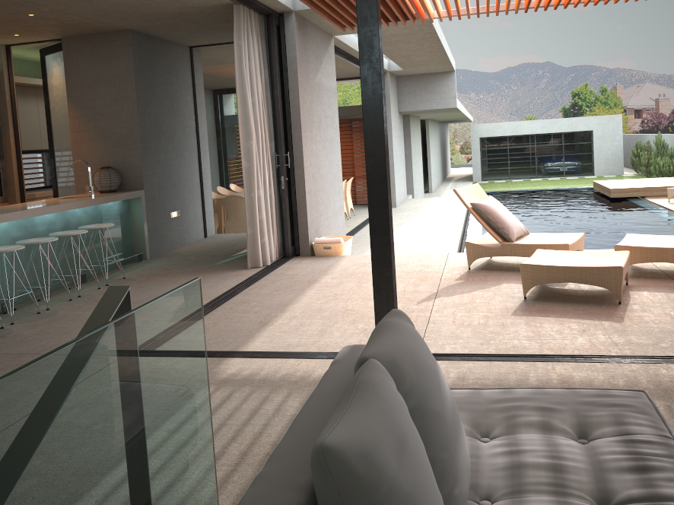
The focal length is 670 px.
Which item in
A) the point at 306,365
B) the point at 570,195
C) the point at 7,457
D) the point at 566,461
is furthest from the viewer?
the point at 570,195

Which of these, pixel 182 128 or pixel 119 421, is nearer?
pixel 119 421

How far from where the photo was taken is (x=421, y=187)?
22.8 meters

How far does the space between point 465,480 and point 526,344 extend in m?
2.84

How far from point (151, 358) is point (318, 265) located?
5.94m

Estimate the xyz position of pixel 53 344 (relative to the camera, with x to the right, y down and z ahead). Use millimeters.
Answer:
(-2104, 677, 5028)

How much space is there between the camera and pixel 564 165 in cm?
3165

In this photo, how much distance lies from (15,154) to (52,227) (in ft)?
8.63

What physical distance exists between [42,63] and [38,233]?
366 centimetres

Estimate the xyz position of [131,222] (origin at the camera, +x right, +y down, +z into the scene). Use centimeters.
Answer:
(-265, -39, 861)

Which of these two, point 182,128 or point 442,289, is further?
point 182,128

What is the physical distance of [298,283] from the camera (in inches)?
266

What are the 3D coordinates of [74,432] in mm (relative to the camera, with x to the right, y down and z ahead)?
(-544, 370, 1418)

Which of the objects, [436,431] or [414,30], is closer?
[436,431]

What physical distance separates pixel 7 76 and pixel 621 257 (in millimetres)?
7892

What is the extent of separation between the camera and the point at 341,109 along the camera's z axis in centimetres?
1755

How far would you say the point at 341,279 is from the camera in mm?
6800

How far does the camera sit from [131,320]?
1641mm

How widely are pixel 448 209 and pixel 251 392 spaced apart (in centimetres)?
1183

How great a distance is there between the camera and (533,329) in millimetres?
4734

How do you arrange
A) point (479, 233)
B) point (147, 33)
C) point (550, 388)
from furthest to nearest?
point (479, 233)
point (147, 33)
point (550, 388)

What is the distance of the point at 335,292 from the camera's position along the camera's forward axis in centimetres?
624

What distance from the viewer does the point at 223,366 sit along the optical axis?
428 centimetres
